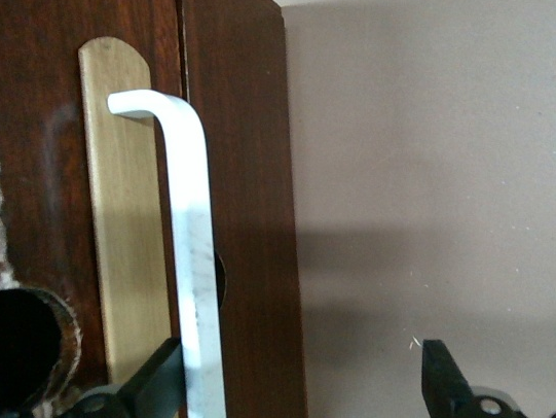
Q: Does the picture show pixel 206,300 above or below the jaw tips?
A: Above.
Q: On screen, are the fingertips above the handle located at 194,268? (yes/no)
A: No.
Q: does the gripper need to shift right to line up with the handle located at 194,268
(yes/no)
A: No.
